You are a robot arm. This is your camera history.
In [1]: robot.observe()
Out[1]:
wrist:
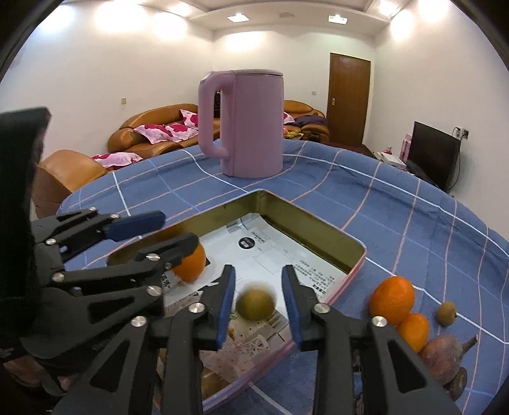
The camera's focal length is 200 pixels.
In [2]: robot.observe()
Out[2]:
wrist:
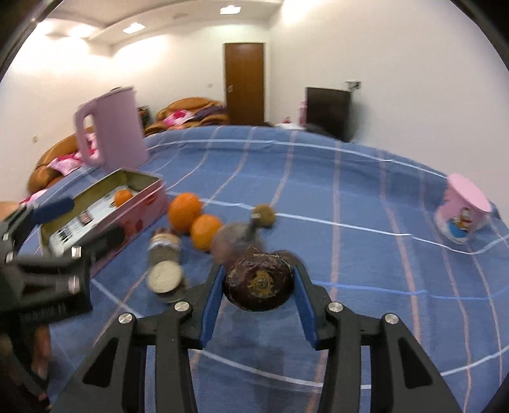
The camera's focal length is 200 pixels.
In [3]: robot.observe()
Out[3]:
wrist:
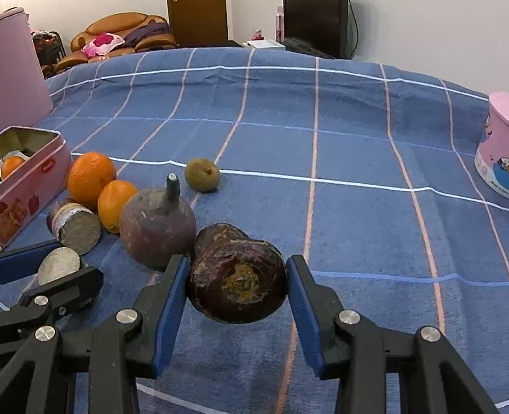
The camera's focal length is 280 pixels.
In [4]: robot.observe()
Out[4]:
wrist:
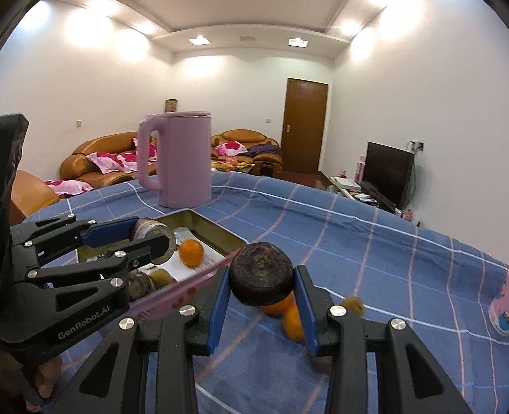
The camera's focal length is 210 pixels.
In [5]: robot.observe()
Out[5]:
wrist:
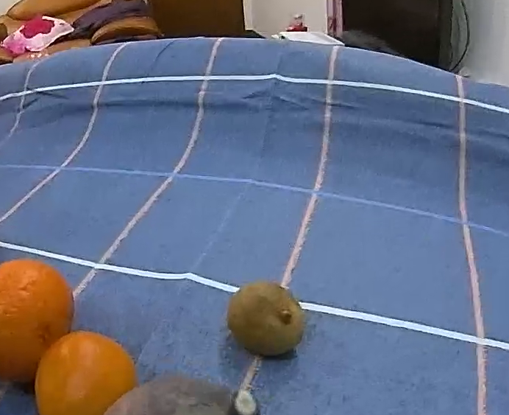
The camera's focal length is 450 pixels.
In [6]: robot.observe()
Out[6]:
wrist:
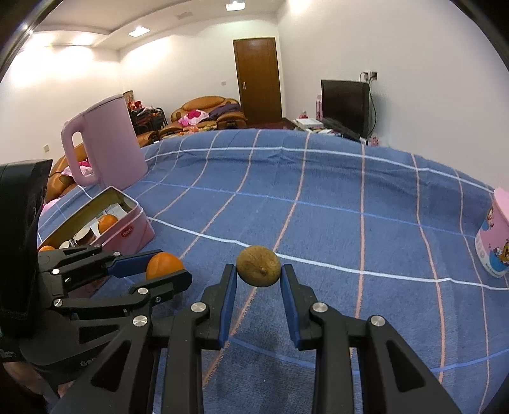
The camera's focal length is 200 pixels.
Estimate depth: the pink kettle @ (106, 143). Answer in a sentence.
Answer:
Measured from the camera, the pink kettle @ (106, 143) is 30.3 cm away.
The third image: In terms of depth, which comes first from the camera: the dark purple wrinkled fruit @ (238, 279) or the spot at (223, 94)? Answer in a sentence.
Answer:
Comparing the dark purple wrinkled fruit @ (238, 279) and the spot at (223, 94), the smaller distance from the camera belongs to the dark purple wrinkled fruit @ (238, 279).
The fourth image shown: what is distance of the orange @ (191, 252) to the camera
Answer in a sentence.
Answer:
By my estimate, the orange @ (191, 252) is 25.9 cm from the camera.
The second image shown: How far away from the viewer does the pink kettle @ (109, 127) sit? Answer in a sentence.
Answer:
From where the picture was taken, the pink kettle @ (109, 127) is about 32.1 cm away.
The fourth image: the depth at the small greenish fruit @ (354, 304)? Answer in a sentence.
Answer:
From where the picture was taken, the small greenish fruit @ (354, 304) is about 19.3 cm away.
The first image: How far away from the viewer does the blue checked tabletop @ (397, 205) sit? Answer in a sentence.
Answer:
By my estimate, the blue checked tabletop @ (397, 205) is 27.2 cm from the camera.
